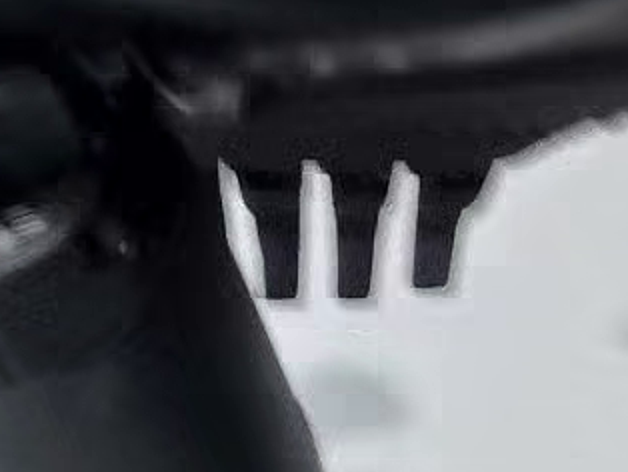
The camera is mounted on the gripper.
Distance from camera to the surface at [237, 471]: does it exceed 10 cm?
No
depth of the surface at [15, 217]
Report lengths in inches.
Close to 2.5 in.
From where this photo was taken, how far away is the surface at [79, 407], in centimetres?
I'd estimate 7.2 cm.
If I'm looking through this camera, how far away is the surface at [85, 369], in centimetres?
The depth is 6.9 cm.
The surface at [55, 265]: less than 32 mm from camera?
No
